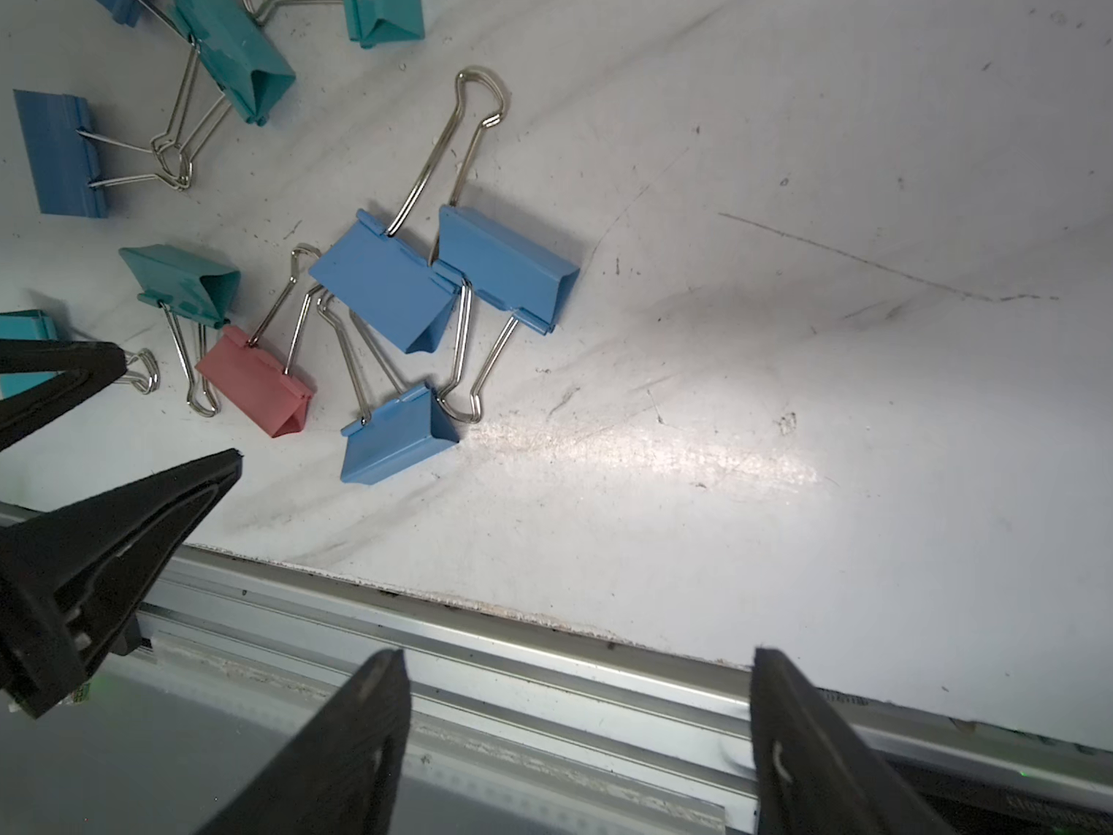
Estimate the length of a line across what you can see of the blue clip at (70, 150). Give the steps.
True size ≈ 3.1 cm
Edges: (29, 160), (93, 146)
Apparent size = √((93 - 29)² + (160 - 146)²) = 66 px
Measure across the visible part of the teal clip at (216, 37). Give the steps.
True size ≈ 2.5 cm
Edges: (198, 51), (248, 14)
Apparent size = √((248 - 198)² + (51 - 14)²) = 62 px
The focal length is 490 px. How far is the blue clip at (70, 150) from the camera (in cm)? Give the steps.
Distance from the camera = focal length · true size / apparent size = 490 · 3.1 / 66 = 23.0 cm
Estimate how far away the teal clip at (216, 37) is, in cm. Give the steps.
Distance from the camera = focal length · true size / apparent size = 490 · 2.5 / 62 = 19.8 cm
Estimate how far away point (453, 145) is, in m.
0.183
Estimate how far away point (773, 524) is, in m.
0.182
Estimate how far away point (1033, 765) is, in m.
0.176
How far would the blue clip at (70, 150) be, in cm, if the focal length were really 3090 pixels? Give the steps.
Distance from the camera = focal length · true size / apparent size = 3090 · 3.1 / 66 = 145.1 cm
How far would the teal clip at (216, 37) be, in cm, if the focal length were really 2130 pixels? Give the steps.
Distance from the camera = focal length · true size / apparent size = 2130 · 2.5 / 62 = 85.9 cm
